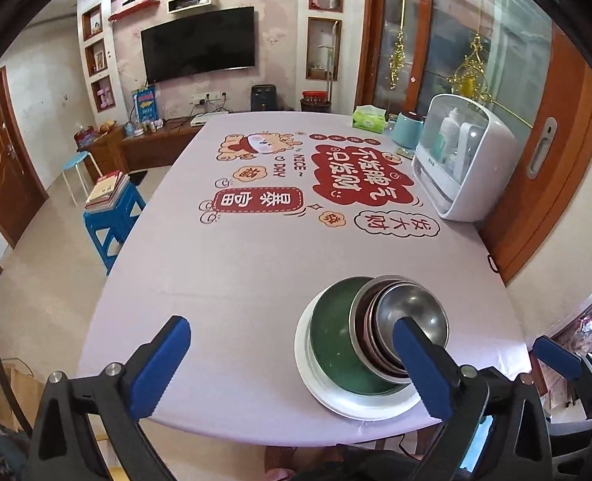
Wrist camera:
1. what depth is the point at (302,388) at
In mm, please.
Roughly 286 millimeters.
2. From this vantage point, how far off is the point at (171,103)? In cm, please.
Roughly 195.7 centimeters.
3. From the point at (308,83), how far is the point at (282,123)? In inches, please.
Roughly 52.7 inches.
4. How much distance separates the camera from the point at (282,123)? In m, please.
Roughly 0.907 meters.
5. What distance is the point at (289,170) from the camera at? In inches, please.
Roughly 25.5 inches.
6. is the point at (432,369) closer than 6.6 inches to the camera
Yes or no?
Yes.
